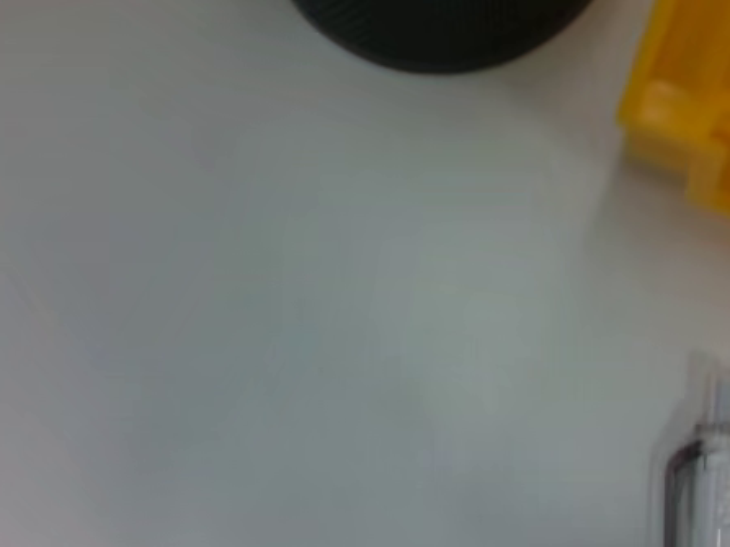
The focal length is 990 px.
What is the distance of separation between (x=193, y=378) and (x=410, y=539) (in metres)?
0.057

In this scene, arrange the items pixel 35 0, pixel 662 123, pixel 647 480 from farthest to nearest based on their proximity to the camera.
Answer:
pixel 35 0
pixel 647 480
pixel 662 123

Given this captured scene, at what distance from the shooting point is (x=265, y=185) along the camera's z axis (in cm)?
21.7

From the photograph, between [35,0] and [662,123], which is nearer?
[662,123]

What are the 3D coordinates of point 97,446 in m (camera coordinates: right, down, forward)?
(-0.057, 0.037, 0.214)

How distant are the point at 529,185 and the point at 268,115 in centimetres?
5.9

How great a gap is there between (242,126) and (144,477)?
0.078 meters

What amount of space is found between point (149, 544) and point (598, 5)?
14.7 cm

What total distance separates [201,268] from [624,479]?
0.325ft

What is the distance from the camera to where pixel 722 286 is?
0.197 meters

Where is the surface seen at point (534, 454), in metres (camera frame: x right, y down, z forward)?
(0.034, 0.037, 0.198)

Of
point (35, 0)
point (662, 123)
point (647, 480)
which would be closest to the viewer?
point (662, 123)

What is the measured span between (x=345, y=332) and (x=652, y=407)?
6.5 centimetres

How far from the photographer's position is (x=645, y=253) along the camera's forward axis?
0.201 m

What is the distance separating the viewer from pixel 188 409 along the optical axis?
21.2cm

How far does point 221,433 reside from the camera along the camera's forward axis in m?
0.210

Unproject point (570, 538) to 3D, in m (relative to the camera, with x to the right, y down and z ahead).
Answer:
(0.041, 0.053, 0.194)

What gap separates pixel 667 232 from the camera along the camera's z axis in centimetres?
20.1

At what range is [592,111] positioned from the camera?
20.7 centimetres

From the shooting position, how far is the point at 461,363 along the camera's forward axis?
20.4cm

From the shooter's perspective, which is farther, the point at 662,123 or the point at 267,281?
the point at 267,281

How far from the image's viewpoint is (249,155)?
218mm

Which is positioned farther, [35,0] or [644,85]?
[35,0]
